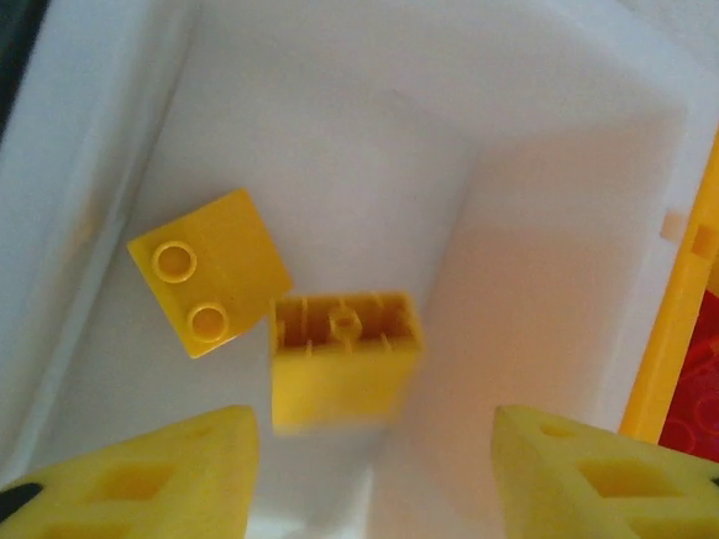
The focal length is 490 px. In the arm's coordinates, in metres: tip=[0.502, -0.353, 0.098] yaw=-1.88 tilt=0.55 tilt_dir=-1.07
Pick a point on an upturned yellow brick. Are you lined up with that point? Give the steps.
Upturned yellow brick: pixel (345, 357)
Spot straight below the gripper: (326, 382)
Gap right in the image ≈ 0.003 m
Gap up in the image ≈ 0.006 m
Image right, in the arm's axes = (cos(yaw), sin(yaw)) = (cos(-1.88), sin(-1.88)) = (-0.304, -0.953)
Image up, in the arm's axes = (-sin(yaw), cos(yaw)) = (0.953, -0.304)
Move = gap right × image right + gap up × image up = 0.003 × (-0.304, -0.953) + 0.006 × (0.953, -0.304) = (0.005, -0.005) m
Goal = tip + move = (0.502, -0.353) + (0.005, -0.005) = (0.507, -0.358) m
Length of the move = √(0.005² + (-0.005)²) = 0.007 m
Lined up (within 0.02 m)? 0.007 < 0.02, so yes
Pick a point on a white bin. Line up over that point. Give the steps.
White bin: pixel (563, 197)
Spot straight below the gripper: (326, 382)
Gap right in the image ≈ 0.061 m
Gap up in the image ≈ 0.046 m
Image right, in the arm's axes = (cos(yaw), sin(yaw)) = (cos(-1.88), sin(-1.88)) = (-0.304, -0.953)
Image up, in the arm's axes = (-sin(yaw), cos(yaw)) = (0.953, -0.304)
Move = gap right × image right + gap up × image up = 0.061 × (-0.304, -0.953) + 0.046 × (0.953, -0.304) = (0.025, -0.072) m
Goal = tip + move = (0.502, -0.353) + (0.025, -0.072) = (0.527, -0.425) m
Length of the move = √(0.025² + (-0.072)²) = 0.076 m
Already lined up (within 0.02 m)? 0.076 ≥ 0.02, so no
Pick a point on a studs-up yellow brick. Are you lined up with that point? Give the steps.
Studs-up yellow brick: pixel (209, 271)
Spot straight below the gripper: (326, 382)
Gap right in the image ≈ -0.026 m
Gap up in the image ≈ 0.028 m
Image right, in the arm's axes = (cos(yaw), sin(yaw)) = (cos(-1.88), sin(-1.88)) = (-0.304, -0.953)
Image up, in the arm's axes = (-sin(yaw), cos(yaw)) = (0.953, -0.304)
Move = gap right × image right + gap up × image up = -0.026 × (-0.304, -0.953) + 0.028 × (0.953, -0.304) = (0.035, 0.016) m
Goal = tip + move = (0.502, -0.353) + (0.035, 0.016) = (0.537, -0.337) m
Length of the move = √(0.035² + 0.016²) = 0.038 m
Lined up (within 0.02 m)? 0.038 ≥ 0.02, so no
